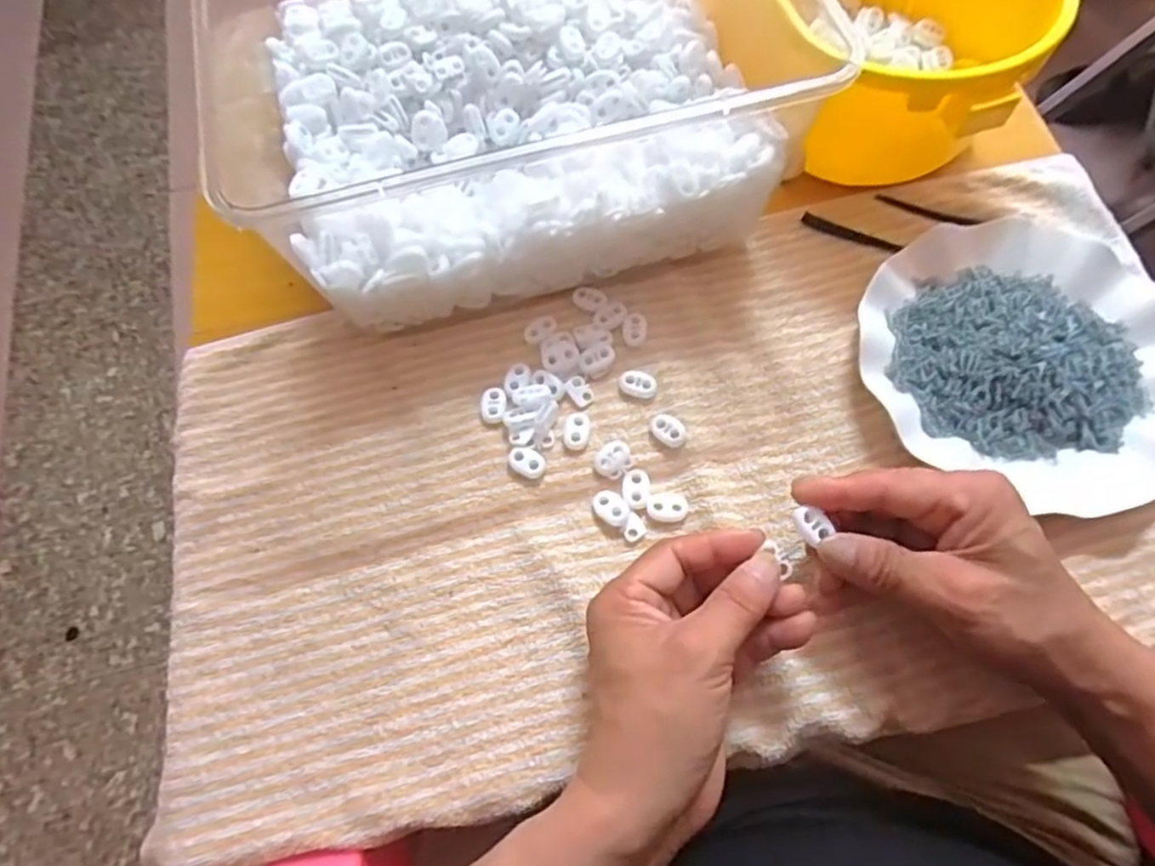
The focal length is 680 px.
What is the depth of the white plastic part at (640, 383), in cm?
40.1
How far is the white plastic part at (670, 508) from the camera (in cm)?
37.1
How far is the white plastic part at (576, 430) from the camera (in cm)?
39.1
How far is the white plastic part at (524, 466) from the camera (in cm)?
38.5
